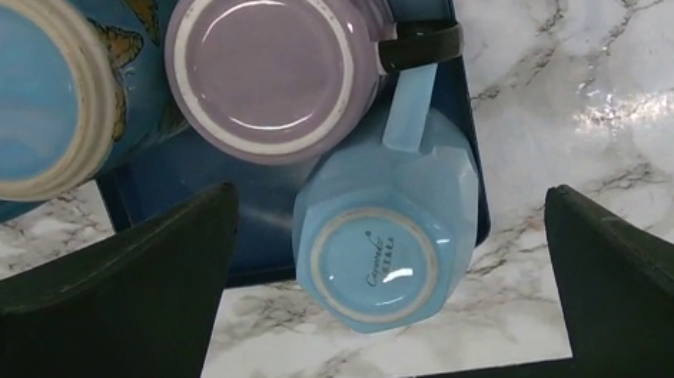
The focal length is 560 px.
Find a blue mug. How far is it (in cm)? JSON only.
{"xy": [385, 208], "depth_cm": 20.2}
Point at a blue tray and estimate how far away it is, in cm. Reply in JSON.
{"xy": [175, 171], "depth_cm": 31.9}
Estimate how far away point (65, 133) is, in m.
0.195
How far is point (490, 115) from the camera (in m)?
0.305
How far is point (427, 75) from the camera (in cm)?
24.1
